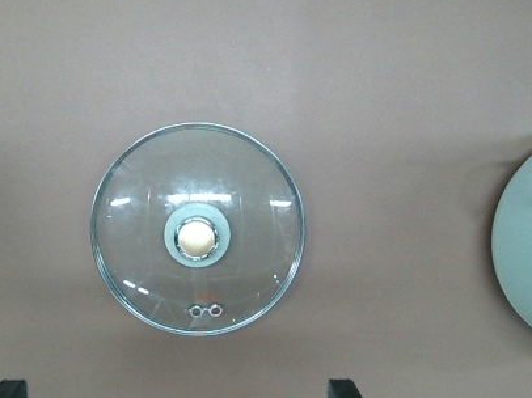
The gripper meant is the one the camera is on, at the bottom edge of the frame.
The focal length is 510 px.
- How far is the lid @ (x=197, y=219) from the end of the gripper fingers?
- Distance is 0.361 metres.
